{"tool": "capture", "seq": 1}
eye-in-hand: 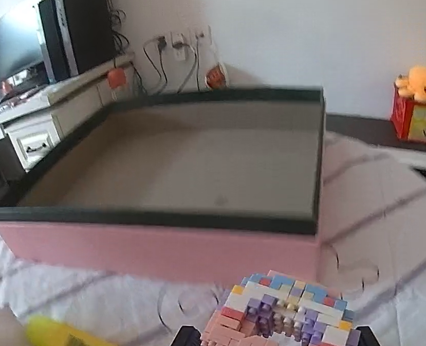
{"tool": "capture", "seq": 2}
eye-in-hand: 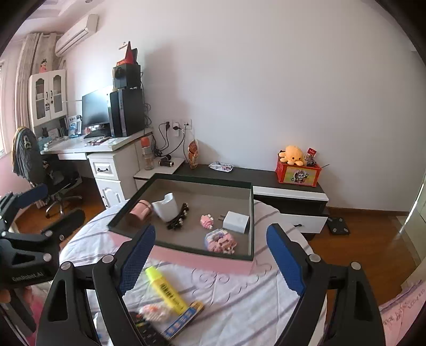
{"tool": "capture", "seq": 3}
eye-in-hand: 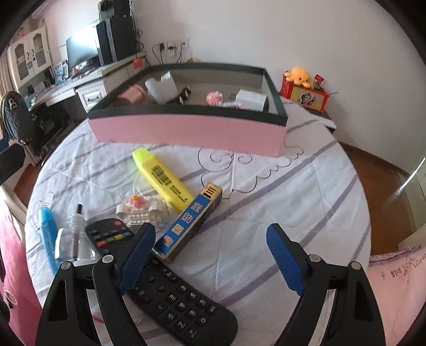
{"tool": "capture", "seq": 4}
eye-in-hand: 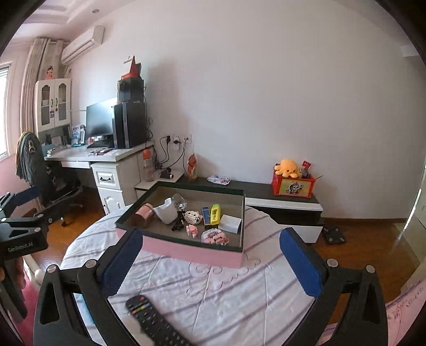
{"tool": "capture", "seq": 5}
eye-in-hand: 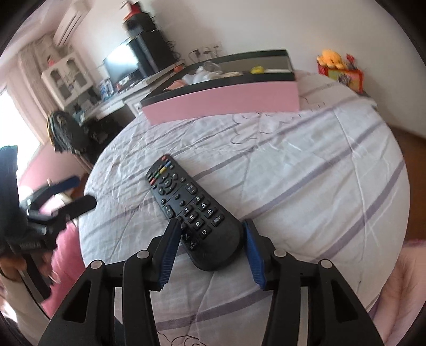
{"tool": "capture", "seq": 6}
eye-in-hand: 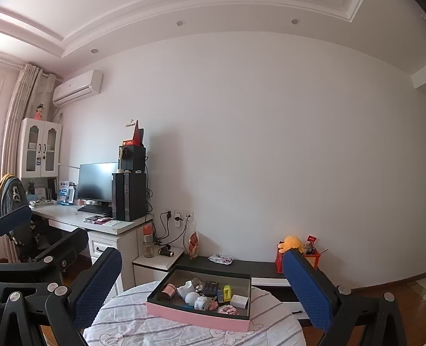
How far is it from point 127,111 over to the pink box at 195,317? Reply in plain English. Close to 188.3 centimetres.
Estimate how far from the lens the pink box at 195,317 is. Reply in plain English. That's 38.9 centimetres.
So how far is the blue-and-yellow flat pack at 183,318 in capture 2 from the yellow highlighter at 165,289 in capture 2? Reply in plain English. Roughly 6.1 centimetres.
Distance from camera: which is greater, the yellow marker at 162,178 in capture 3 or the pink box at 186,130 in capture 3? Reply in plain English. That's the pink box.
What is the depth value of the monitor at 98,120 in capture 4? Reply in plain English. The depth is 131.4 centimetres.
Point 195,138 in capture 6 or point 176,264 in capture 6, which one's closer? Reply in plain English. Closer: point 176,264 in capture 6
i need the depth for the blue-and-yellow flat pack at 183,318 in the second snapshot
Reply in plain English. Estimated at 17.0 centimetres.
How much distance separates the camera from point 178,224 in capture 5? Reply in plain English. Somewhere near 11.1 centimetres.
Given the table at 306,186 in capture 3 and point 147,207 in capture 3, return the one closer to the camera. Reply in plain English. Point 147,207 in capture 3 is in front.
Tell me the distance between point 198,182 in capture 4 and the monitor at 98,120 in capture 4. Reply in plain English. About 121.9 centimetres.
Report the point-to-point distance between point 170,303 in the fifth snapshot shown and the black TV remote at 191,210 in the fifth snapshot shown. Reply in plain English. They're about 7.7 centimetres apart.
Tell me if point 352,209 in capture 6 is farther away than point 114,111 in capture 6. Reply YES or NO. NO
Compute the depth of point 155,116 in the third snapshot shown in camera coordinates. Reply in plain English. 17.7 centimetres or so.
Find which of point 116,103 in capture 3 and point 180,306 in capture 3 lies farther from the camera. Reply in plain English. That's point 116,103 in capture 3.
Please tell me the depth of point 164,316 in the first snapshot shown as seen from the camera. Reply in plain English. Maybe 18.2 centimetres.
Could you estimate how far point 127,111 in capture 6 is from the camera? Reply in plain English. Estimated at 175.5 centimetres.
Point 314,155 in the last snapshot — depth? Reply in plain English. 145.7 centimetres or so.
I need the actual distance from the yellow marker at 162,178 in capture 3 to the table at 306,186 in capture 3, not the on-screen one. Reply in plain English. Approximately 15.9 centimetres.
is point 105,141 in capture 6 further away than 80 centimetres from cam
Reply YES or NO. YES
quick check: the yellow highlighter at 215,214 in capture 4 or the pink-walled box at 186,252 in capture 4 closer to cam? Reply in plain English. The pink-walled box, it seems.
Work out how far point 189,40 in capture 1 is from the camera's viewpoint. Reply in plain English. About 127.2 centimetres from the camera.
